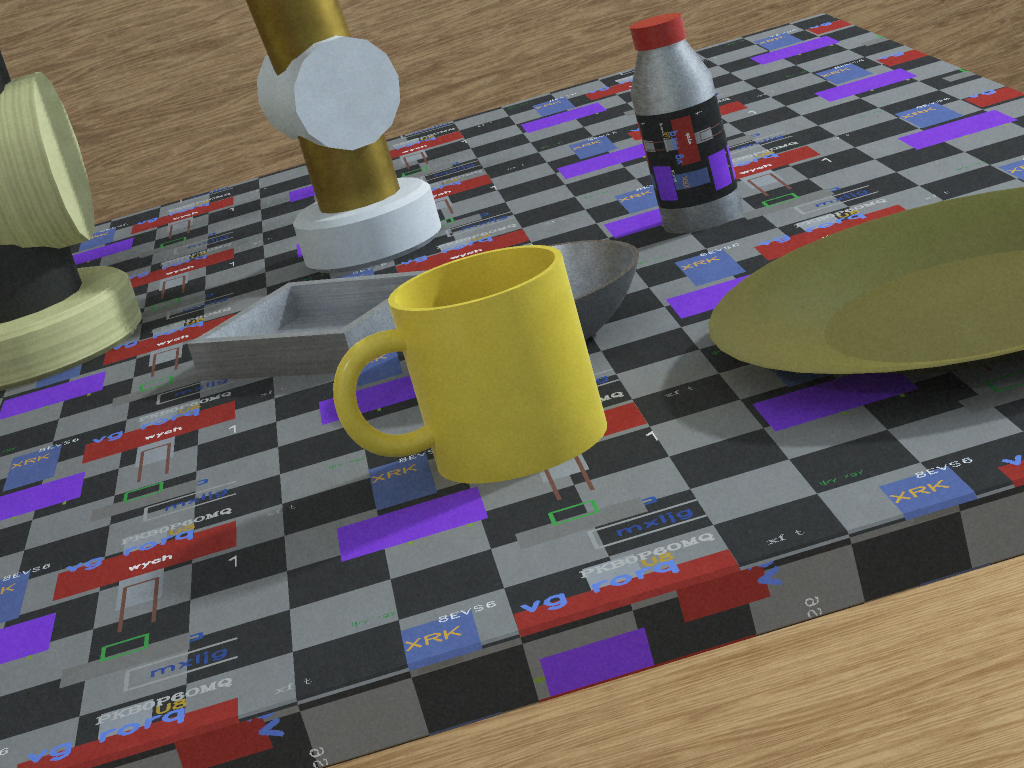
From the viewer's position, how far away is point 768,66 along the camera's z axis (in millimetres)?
1573

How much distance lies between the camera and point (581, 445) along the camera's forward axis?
0.897 metres

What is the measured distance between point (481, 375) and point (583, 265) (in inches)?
9.15

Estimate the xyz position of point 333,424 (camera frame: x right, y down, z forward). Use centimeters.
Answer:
(-8.9, 2.0, 102.8)

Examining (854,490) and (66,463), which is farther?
(66,463)

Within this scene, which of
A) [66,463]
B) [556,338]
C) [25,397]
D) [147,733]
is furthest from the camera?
[25,397]

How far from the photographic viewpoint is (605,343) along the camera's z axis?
1.035m

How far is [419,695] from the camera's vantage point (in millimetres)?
745

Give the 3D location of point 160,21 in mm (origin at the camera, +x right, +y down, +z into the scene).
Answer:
(-543, -560, 3196)

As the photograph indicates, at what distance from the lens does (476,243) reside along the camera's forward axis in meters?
1.296

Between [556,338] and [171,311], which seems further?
[171,311]

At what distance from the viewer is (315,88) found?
1.276m

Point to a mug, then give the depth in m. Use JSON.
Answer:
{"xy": [485, 368], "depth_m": 0.874}

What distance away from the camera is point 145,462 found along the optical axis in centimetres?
105.0

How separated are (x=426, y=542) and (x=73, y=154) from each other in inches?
22.40

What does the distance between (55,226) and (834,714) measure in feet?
3.427

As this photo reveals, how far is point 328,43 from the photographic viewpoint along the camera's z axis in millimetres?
1274

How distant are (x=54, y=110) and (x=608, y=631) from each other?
68.6 centimetres
